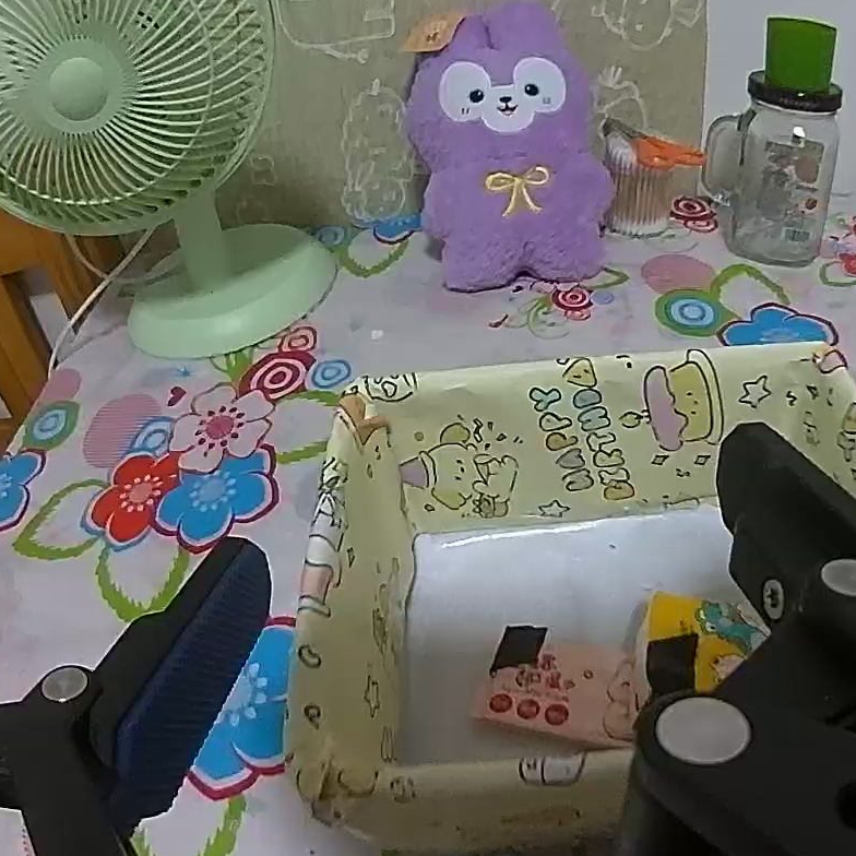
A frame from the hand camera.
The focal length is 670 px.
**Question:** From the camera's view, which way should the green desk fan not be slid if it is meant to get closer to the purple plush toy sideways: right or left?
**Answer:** left

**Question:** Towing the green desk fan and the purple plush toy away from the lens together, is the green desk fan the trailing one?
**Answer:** yes

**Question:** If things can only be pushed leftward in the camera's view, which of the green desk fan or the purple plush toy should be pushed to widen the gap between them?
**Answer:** the green desk fan

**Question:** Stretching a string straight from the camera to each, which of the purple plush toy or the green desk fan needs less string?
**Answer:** the green desk fan

